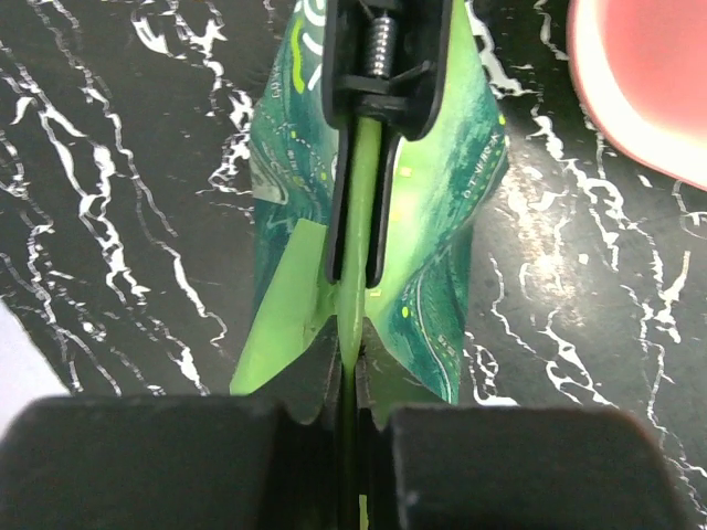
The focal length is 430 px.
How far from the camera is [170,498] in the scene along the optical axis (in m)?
0.029

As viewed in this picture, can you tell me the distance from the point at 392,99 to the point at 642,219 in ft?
0.821

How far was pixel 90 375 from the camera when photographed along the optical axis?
34.9 centimetres

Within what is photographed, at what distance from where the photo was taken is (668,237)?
27.6cm

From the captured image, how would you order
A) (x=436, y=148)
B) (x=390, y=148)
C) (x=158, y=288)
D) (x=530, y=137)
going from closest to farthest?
(x=390, y=148)
(x=436, y=148)
(x=530, y=137)
(x=158, y=288)

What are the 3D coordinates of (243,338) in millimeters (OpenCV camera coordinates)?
(-85, 53, 326)

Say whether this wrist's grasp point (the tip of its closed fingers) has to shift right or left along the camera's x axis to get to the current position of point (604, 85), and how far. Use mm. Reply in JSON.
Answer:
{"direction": "right", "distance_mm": 109}

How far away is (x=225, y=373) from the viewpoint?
0.336 m

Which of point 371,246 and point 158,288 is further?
point 158,288

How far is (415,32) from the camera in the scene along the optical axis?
0.316ft

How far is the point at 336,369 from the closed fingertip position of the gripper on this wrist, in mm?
55

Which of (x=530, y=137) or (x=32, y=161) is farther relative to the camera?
(x=32, y=161)

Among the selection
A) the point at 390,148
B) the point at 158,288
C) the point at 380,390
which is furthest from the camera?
the point at 158,288

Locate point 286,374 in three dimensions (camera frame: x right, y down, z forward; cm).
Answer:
(-1.4, 2.2, 9.0)

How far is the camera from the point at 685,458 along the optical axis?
12.59 inches

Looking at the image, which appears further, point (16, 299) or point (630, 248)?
point (16, 299)

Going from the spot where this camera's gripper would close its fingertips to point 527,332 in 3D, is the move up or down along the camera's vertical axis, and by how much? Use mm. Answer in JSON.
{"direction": "down", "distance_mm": 26}

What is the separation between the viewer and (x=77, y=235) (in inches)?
12.42

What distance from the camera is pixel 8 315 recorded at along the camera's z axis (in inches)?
13.39

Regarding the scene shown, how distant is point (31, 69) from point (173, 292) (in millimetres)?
175

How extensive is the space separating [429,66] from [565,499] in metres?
0.086

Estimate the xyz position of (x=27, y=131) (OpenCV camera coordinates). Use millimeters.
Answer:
(-229, -96, 297)

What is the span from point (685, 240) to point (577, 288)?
2.85 inches

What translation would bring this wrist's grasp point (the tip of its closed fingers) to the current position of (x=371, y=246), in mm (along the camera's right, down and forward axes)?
(6, -25, -33)

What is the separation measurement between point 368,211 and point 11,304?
359 millimetres

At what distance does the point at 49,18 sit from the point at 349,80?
291 mm

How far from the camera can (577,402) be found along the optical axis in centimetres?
31.5
